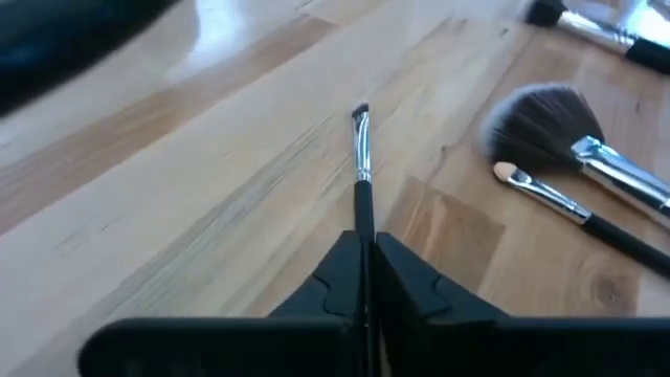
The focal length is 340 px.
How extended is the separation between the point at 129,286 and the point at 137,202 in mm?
27

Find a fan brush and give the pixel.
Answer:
[544,126]

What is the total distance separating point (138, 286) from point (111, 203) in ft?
0.101

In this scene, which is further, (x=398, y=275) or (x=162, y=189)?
(x=162, y=189)

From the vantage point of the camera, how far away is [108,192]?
0.348 feet

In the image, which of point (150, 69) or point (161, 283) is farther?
point (150, 69)

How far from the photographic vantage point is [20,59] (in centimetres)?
14.4

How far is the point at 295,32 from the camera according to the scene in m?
0.162

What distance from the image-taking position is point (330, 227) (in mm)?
102

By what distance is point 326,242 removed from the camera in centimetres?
10.0

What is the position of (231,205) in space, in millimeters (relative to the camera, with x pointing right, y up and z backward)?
(-33, -4, -105)

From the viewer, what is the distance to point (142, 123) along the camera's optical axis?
12.4cm

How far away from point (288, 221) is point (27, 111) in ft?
0.364

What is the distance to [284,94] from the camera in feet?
0.441

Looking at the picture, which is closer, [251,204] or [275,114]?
[251,204]

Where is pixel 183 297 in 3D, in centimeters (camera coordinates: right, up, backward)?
(-4.0, -2.8, -8.8)

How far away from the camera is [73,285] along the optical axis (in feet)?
0.293
